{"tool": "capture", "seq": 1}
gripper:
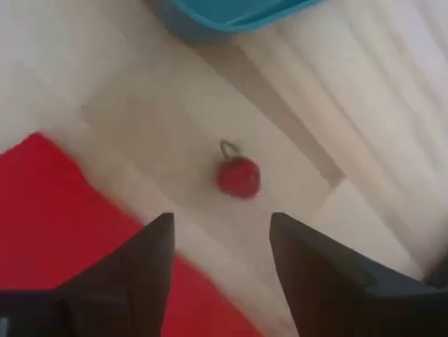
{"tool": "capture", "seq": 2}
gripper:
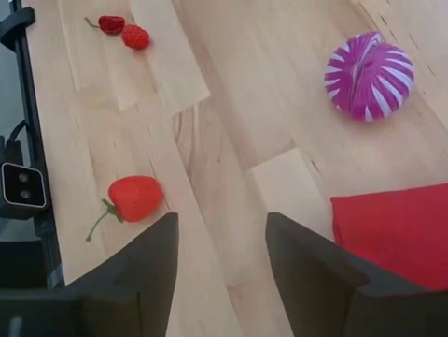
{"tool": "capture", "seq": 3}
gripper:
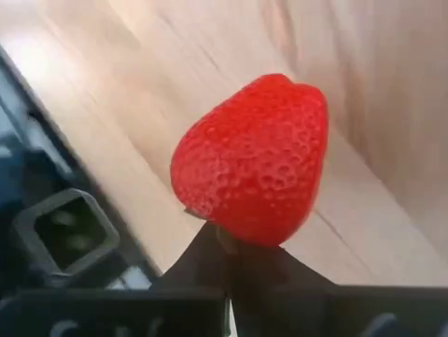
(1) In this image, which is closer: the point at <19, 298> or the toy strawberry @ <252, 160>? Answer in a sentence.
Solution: Of the point at <19, 298> and the toy strawberry @ <252, 160>, the one in front from the camera's view is the point at <19, 298>.
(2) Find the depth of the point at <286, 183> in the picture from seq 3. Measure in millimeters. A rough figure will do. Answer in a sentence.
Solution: The distance from the camera to the point at <286, 183> in the picture from seq 3 is 77 millimeters.
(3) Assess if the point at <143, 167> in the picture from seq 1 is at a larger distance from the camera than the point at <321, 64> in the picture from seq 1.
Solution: No.
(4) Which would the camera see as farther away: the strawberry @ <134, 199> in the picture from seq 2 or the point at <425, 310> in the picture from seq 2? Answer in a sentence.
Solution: Between the strawberry @ <134, 199> in the picture from seq 2 and the point at <425, 310> in the picture from seq 2, the more distant from the lens is the strawberry @ <134, 199> in the picture from seq 2.
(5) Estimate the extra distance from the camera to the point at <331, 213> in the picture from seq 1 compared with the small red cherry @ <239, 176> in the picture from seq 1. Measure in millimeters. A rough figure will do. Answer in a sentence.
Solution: From the viewpoint, the point at <331, 213> in the picture from seq 1 is farther than the small red cherry @ <239, 176> in the picture from seq 1 by approximately 33 millimeters.
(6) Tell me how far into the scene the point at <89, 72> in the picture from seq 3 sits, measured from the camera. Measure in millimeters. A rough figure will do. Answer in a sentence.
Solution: The estimated depth of the point at <89, 72> in the picture from seq 3 from the camera is 168 millimeters.
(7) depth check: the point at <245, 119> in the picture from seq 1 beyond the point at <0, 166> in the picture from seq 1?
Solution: Yes.
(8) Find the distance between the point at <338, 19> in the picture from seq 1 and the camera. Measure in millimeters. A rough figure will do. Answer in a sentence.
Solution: From where the picture was taken, the point at <338, 19> in the picture from seq 1 is about 194 millimeters away.
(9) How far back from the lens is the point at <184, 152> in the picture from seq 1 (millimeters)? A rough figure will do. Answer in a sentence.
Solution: As far as I can tell, the point at <184, 152> in the picture from seq 1 is 174 millimeters from the camera.
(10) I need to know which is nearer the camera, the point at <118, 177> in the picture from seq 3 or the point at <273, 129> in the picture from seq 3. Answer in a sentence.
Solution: Between the point at <118, 177> in the picture from seq 3 and the point at <273, 129> in the picture from seq 3, the one closer to the camera is the point at <273, 129> in the picture from seq 3.
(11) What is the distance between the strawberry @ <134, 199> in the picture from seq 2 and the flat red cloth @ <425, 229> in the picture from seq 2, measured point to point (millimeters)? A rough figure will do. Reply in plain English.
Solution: Straight-line distance, the strawberry @ <134, 199> in the picture from seq 2 to the flat red cloth @ <425, 229> in the picture from seq 2: 200 millimeters.
